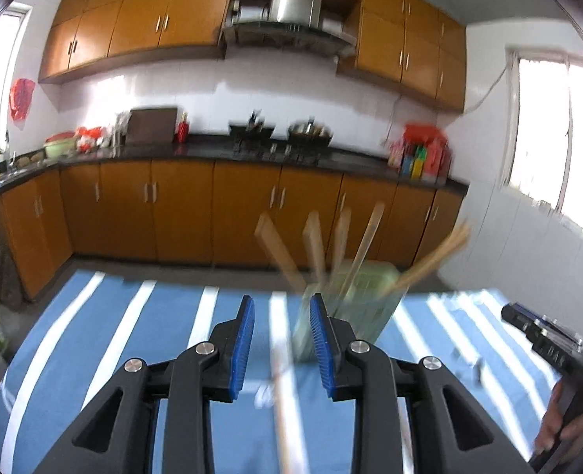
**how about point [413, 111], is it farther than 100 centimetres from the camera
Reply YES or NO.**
YES

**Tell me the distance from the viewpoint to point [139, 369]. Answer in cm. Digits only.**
6.0

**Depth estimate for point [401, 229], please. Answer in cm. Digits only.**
167.3

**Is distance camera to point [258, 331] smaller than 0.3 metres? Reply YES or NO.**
NO

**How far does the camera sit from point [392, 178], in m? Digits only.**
1.486

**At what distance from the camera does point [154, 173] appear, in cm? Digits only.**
119.6

